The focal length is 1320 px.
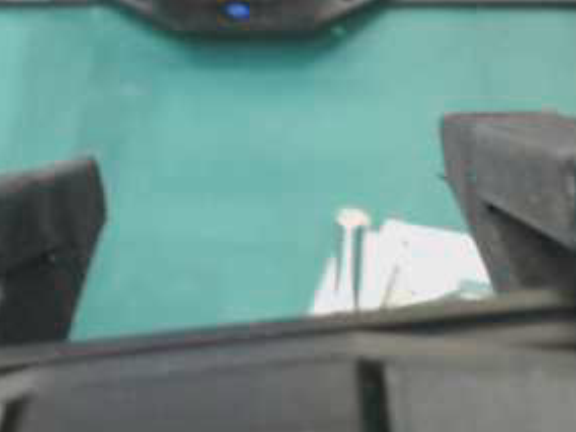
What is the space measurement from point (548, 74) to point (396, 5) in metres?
0.108

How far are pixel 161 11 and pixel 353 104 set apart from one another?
0.129m

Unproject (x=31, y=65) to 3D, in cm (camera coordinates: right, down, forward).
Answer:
(-14.1, -8.3, 72.5)

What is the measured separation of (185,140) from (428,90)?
136 mm

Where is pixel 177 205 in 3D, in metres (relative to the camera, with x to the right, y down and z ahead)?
(-0.053, -0.005, 0.629)

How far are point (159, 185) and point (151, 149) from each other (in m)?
0.032

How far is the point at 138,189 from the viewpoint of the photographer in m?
0.639

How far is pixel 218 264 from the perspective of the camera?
59.4cm

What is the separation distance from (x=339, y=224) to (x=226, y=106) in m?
0.119

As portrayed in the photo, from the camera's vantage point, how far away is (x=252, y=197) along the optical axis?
633mm

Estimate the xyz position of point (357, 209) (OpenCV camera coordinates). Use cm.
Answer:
(3.3, -0.3, 61.6)

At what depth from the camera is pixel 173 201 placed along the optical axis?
631mm

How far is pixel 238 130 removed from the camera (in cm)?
67.8

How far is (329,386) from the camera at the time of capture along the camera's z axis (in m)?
0.097

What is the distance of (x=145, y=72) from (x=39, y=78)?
0.057 metres

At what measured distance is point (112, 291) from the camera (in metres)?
0.579

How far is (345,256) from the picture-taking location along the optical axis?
0.586 m

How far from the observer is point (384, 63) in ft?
2.389
